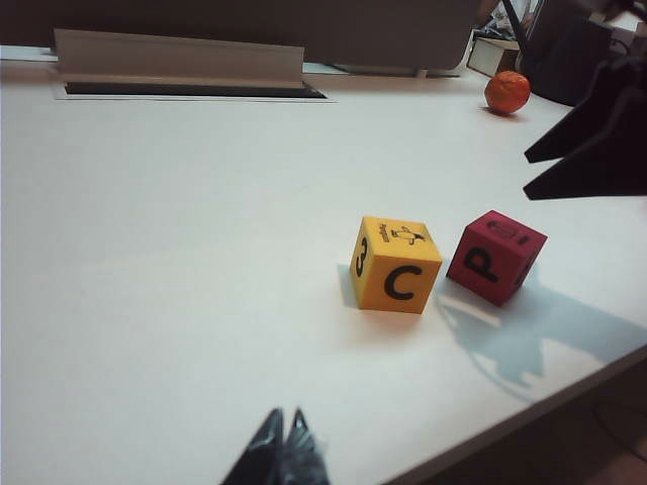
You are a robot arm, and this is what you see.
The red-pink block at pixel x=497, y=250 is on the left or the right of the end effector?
Right.
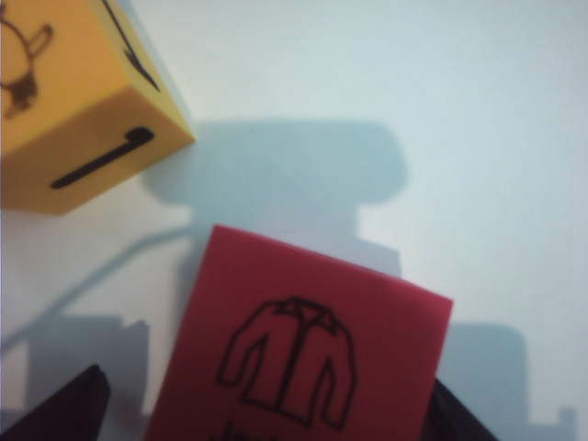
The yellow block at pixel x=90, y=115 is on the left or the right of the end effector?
Left.
